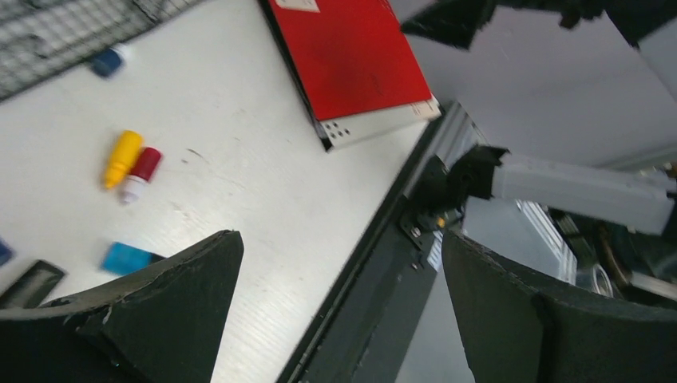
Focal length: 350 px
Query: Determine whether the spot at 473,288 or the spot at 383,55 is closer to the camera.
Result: spot at 473,288
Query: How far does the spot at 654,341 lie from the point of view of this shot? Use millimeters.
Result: 48
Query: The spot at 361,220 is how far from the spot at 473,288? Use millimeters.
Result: 401
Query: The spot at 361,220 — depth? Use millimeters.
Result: 513
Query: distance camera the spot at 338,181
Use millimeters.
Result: 504
